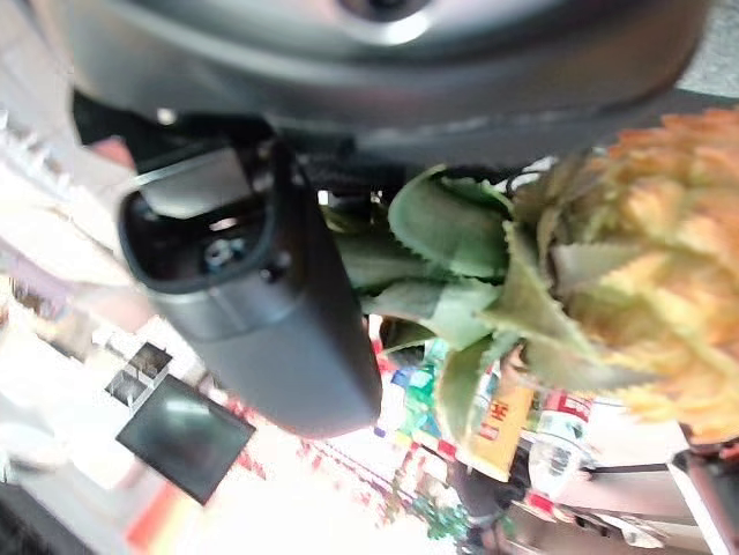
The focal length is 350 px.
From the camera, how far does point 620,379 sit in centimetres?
9.1

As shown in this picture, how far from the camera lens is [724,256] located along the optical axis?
0.242 ft

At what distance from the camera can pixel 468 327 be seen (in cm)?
9.0

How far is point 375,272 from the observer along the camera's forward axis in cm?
8.7

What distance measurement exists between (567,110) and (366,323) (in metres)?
0.052

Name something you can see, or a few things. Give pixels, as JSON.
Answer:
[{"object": "leaves", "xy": [450, 243]}]

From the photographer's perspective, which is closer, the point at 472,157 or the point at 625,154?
the point at 472,157

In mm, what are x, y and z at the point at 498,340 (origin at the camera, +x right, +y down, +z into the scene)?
(35, 14, 91)

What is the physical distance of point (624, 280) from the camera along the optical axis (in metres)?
0.083

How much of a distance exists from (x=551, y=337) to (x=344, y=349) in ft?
0.175

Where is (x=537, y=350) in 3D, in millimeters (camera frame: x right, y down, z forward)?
(48, 17, 97)

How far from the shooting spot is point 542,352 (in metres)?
0.096

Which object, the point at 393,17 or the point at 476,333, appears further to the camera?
the point at 476,333

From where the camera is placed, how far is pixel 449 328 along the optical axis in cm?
9.0

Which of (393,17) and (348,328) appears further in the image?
(348,328)

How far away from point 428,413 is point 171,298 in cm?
51.9

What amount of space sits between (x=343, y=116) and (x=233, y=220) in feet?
0.074

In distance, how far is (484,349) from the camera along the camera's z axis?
0.094 metres
